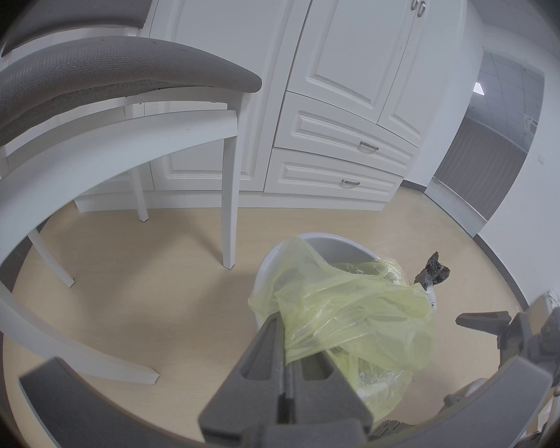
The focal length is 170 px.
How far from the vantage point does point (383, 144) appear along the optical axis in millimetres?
623

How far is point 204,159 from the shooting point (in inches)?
19.52

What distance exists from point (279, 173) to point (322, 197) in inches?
9.95

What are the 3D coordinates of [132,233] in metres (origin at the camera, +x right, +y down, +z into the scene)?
(-0.490, 0.029, 0.444)

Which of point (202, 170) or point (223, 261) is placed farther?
point (202, 170)

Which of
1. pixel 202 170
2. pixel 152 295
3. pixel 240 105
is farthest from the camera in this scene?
pixel 202 170

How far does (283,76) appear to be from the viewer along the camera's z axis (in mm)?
388

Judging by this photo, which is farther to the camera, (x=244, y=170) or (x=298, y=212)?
(x=298, y=212)

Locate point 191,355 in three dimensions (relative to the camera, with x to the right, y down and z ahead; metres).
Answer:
(-0.185, 0.268, 0.260)

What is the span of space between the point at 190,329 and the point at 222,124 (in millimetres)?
395

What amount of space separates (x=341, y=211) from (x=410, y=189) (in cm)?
169.7

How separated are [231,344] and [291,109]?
2.127ft

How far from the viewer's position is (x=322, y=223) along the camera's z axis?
2.362 feet

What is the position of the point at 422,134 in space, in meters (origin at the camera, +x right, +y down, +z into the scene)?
(0.734, -0.471, 0.634)

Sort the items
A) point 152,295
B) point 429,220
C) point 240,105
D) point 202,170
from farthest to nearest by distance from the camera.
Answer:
point 429,220 > point 202,170 > point 152,295 > point 240,105

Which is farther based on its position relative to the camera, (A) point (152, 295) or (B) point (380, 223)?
(B) point (380, 223)

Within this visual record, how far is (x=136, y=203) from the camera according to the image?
1.471 ft

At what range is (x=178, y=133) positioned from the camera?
138 mm

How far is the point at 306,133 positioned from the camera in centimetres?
52.7

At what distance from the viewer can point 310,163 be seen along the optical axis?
614 millimetres

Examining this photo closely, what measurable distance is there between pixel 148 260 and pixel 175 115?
1.437 ft

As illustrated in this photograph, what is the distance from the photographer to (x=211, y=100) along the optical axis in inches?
8.35

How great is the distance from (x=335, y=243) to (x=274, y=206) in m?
0.475
